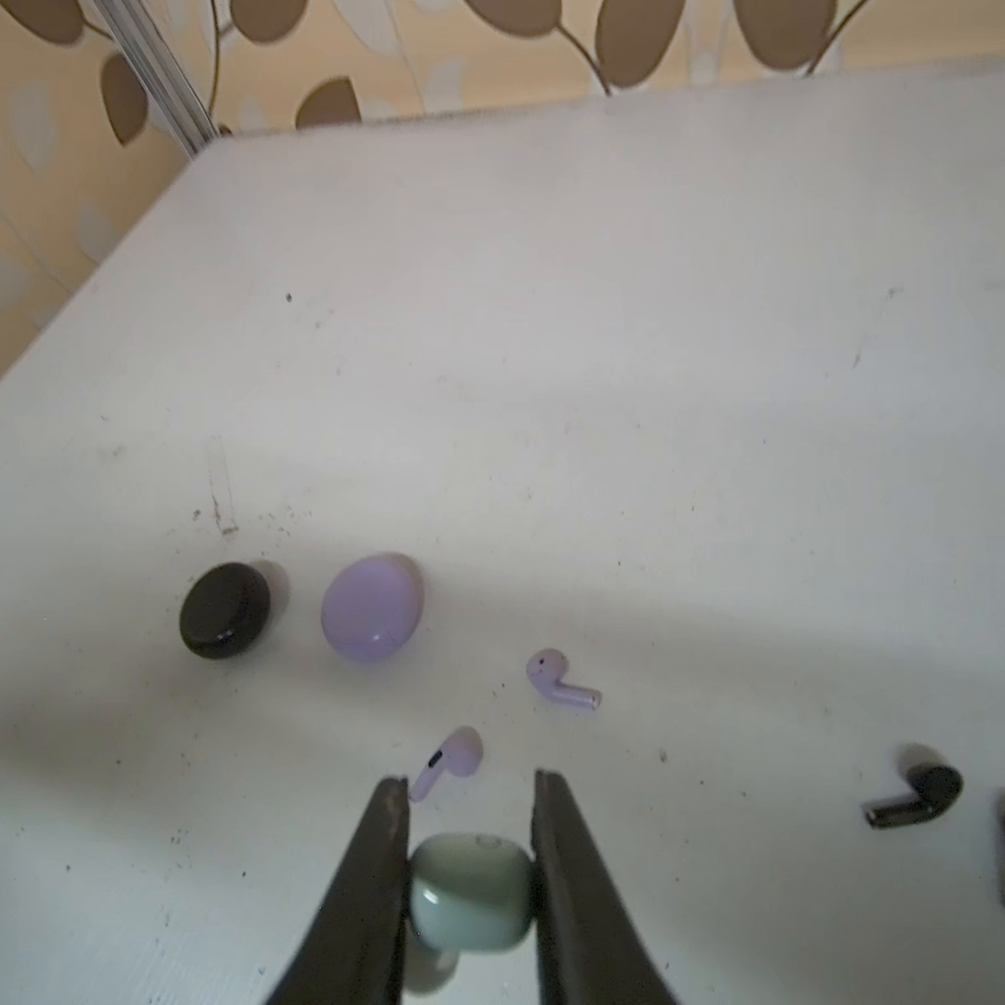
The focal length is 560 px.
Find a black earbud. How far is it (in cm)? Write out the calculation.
Location: (937, 780)
Edges: (884, 828), (952, 768)
Size in pixels = sqrt((952 - 884)^2 + (828 - 768)^2) = 91 px
Actual size ≈ 3.0 cm
Distance = focal length * actual size / size in pixels = 560 * 3.0 / 91 = 18.5 cm
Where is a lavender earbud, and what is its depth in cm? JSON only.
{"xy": [546, 664], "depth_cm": 24.8}
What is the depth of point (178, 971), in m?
0.231
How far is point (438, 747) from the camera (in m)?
0.246
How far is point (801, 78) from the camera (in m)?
0.435
